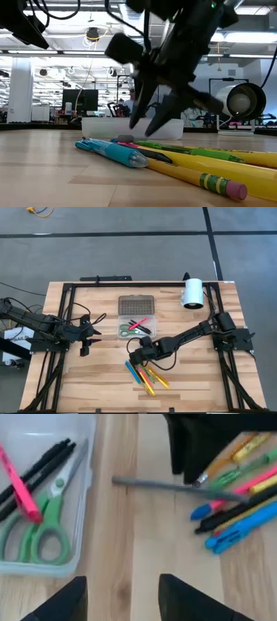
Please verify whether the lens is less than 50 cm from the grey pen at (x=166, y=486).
Yes.
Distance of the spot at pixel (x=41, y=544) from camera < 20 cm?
No.
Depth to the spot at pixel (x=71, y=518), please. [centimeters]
32.0 cm.
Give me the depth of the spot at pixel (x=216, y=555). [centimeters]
31.2 cm.
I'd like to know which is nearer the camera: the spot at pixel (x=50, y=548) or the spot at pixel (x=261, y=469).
The spot at pixel (x=50, y=548).
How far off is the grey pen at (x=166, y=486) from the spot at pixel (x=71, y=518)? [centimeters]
11.5 cm.
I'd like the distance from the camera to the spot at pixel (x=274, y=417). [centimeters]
22.3 cm.
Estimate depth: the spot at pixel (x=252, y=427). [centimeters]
22.2 cm.
